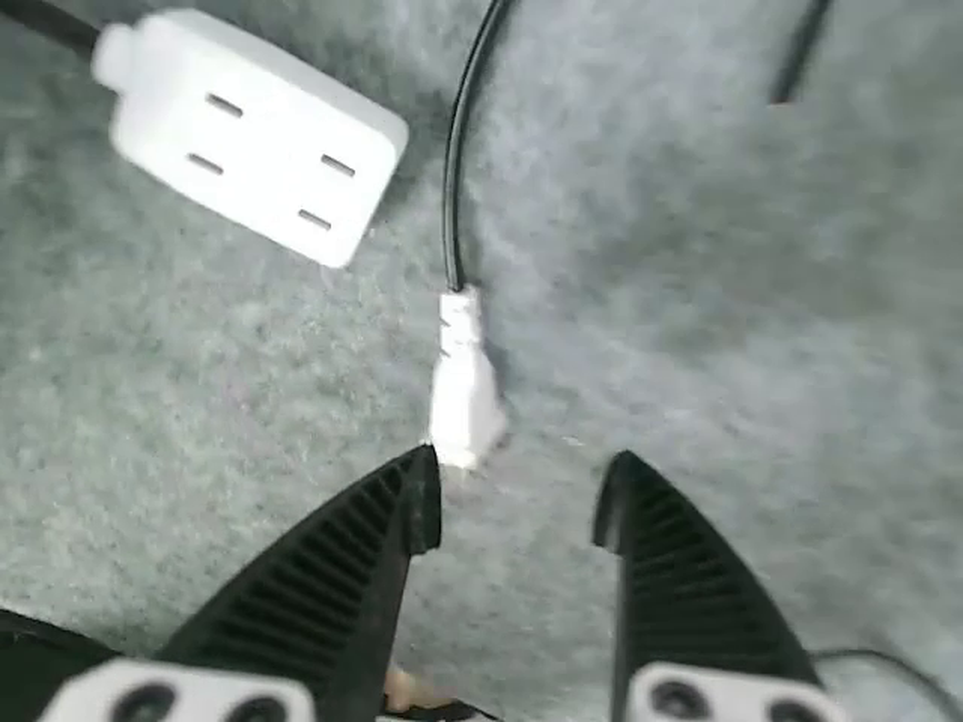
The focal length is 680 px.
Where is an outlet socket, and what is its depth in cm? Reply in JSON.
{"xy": [250, 133], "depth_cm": 11.6}
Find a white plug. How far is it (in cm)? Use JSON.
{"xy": [464, 384], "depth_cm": 15.8}
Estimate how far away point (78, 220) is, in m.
0.15
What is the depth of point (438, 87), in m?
0.13
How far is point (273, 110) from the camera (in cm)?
11.4
